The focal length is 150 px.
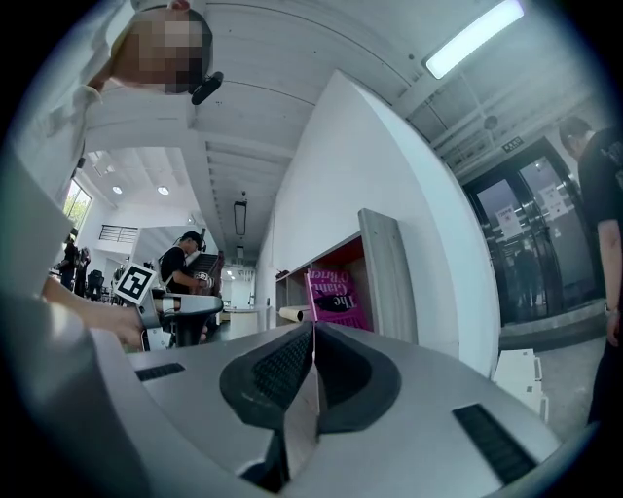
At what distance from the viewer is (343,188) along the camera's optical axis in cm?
59.9

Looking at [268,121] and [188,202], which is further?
[188,202]

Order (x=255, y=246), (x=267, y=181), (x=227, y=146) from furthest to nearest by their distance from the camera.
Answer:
1. (x=255, y=246)
2. (x=267, y=181)
3. (x=227, y=146)

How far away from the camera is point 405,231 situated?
1.073 ft

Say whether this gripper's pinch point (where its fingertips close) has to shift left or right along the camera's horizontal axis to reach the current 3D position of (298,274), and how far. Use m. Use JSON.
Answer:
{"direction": "left", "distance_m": 0.068}

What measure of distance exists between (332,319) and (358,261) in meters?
0.20

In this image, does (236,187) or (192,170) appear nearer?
(192,170)

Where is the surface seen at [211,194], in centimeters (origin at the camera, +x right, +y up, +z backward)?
(-169.0, 92.6, -206.6)

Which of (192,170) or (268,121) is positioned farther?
(192,170)

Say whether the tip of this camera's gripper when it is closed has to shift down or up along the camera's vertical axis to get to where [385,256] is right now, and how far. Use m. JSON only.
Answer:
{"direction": "up", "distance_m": 0.040}

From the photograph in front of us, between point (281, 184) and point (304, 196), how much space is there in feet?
4.01

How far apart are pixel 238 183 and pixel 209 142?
761 millimetres

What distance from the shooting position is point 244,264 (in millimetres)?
5223

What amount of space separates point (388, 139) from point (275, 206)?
2071 mm

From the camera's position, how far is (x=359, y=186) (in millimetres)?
501

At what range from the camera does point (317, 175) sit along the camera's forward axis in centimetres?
87.0

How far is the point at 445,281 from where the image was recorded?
0.752 feet

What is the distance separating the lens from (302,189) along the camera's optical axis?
1.13 metres

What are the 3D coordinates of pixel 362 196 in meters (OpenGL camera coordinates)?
(0.170, 0.185, -0.484)

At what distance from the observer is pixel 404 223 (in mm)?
331

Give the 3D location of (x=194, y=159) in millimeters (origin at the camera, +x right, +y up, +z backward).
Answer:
(-1464, 1114, -1334)

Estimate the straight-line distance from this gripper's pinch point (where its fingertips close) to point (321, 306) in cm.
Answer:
30.5

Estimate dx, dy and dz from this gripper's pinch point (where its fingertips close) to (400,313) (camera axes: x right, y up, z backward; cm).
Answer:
(17.7, -7.2, -14.5)

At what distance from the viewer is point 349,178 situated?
1.828ft

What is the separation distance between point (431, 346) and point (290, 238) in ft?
3.85

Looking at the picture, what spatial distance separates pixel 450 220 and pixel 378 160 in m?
0.30

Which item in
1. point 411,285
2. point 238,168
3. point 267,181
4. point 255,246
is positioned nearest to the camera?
point 411,285
